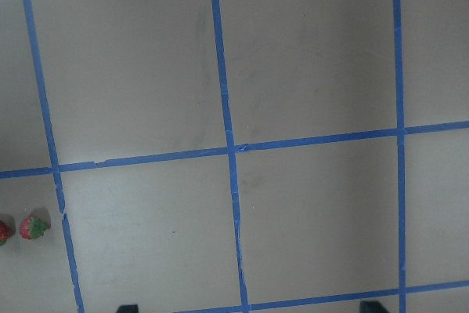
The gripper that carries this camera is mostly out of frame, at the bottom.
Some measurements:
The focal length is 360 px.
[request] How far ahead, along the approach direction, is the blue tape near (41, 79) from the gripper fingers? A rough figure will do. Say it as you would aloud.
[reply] Three hundred thirty-six millimetres
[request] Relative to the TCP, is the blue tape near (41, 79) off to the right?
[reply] No
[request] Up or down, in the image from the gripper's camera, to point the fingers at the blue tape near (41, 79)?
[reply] Up
